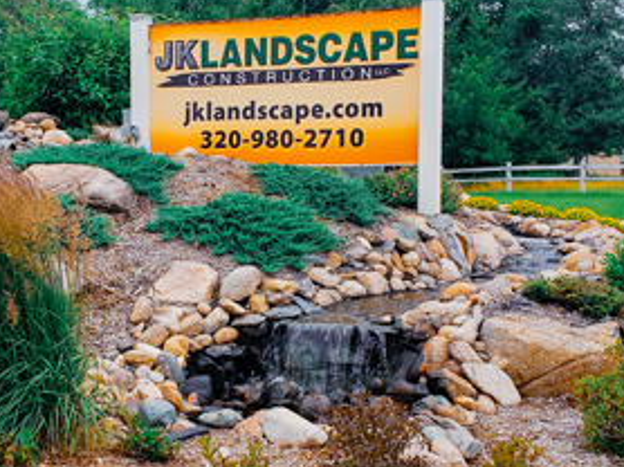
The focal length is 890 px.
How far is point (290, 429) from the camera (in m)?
5.285
